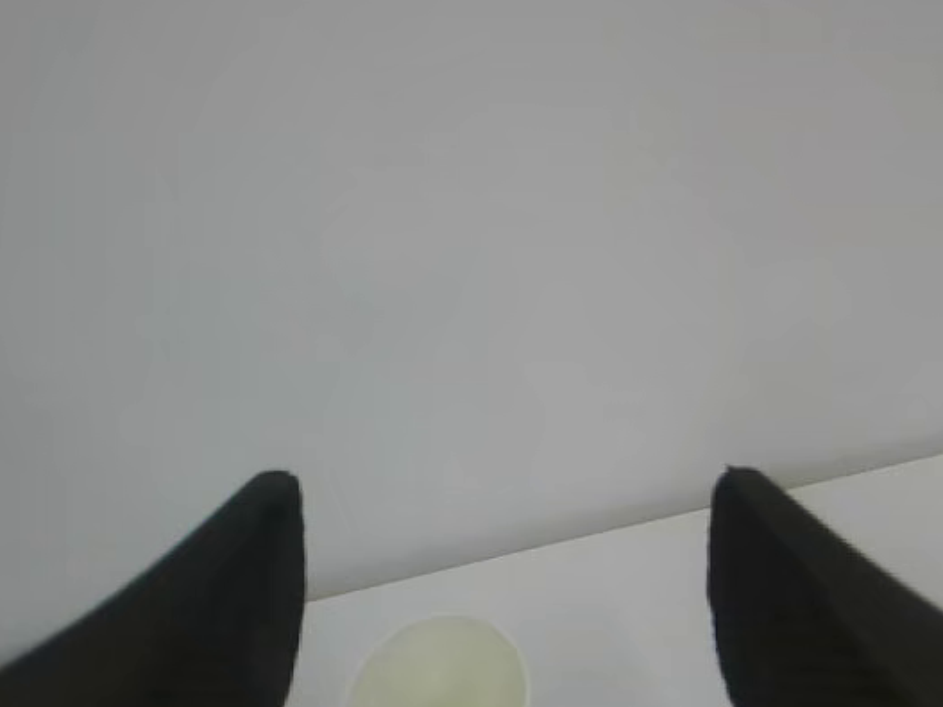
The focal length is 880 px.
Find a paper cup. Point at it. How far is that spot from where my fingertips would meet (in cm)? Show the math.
Where the fingertips would meet: at (505, 535), depth ≈ 12.0 cm
Paper cup: at (439, 695), depth ≈ 42.8 cm
Ahead = object depth - fingertip depth = 42.8 - 12.0 = 30.8 cm
Right of the fingertips ≈ -2.6 cm
Down from the fingertips ≈ 15.8 cm
Total distance = sqrt(ahead^2 + right^2 + down^2) = sqrt(30.8^2 + (-2.6)^2 + 15.8^2) = 34.7 cm
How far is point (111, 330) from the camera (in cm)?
46.0
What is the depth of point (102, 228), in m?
0.429
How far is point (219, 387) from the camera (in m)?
0.493
